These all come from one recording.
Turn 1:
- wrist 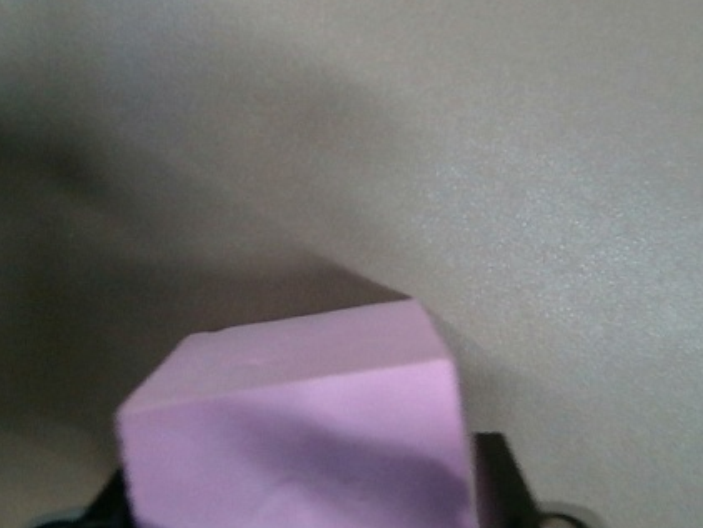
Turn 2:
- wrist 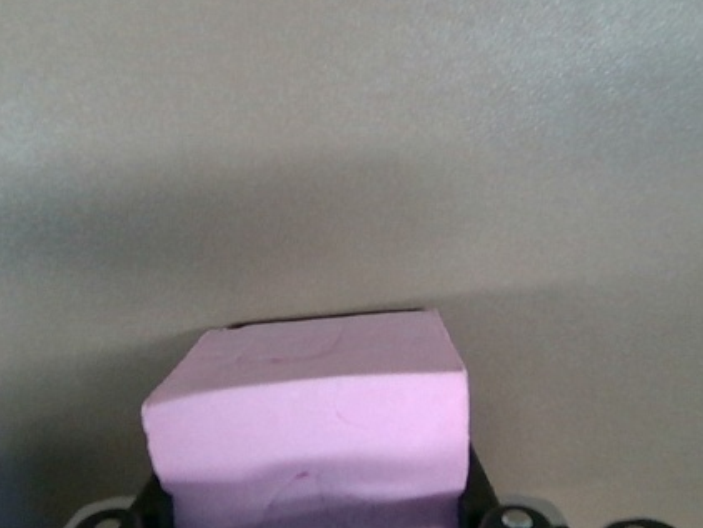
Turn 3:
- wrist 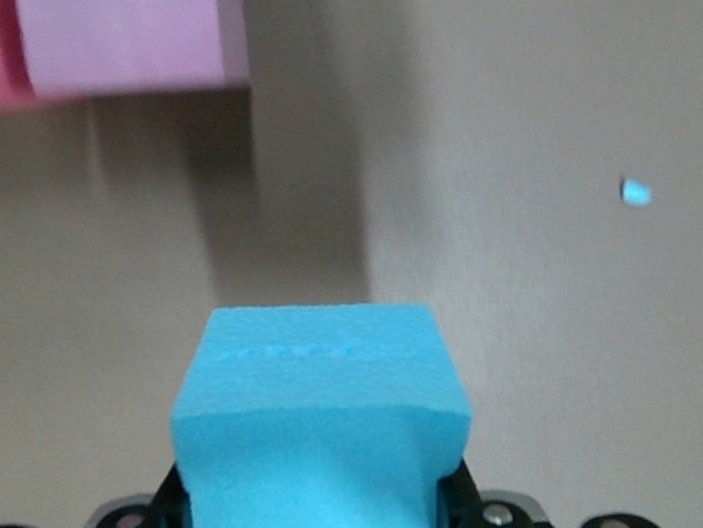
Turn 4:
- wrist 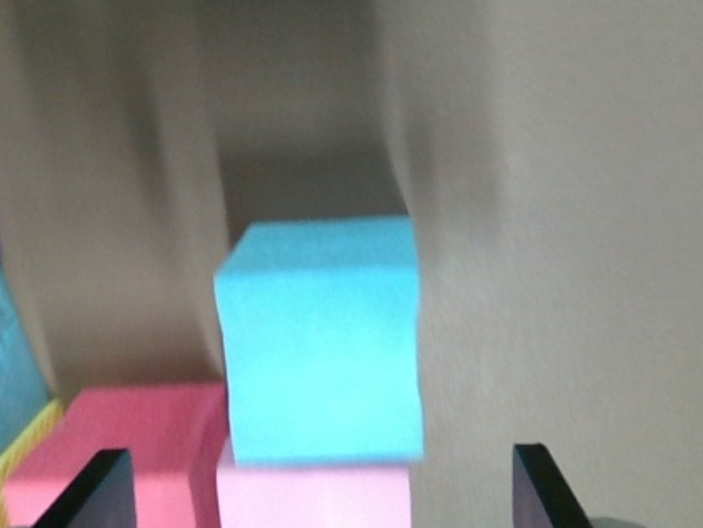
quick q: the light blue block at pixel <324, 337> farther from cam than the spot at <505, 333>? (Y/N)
N
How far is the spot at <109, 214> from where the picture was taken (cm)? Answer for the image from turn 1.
17.3 centimeters
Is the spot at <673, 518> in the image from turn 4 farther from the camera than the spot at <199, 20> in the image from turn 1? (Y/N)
Y
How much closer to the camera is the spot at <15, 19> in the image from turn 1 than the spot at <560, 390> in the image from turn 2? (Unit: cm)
2.5 centimeters
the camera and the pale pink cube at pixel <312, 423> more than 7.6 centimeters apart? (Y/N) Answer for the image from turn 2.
Y
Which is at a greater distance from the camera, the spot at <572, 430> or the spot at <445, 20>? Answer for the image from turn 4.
The spot at <572, 430>
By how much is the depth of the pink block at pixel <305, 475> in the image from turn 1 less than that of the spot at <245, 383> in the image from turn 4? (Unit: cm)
6.8 centimeters
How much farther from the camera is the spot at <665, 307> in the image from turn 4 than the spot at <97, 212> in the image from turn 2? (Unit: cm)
6.1 centimeters
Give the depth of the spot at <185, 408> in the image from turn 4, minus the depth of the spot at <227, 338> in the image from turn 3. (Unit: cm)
8.7 centimeters
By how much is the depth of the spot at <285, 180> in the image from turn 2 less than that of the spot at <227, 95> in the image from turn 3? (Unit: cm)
7.3 centimeters
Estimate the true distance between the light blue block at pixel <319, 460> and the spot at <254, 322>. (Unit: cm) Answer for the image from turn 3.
4.5 centimeters
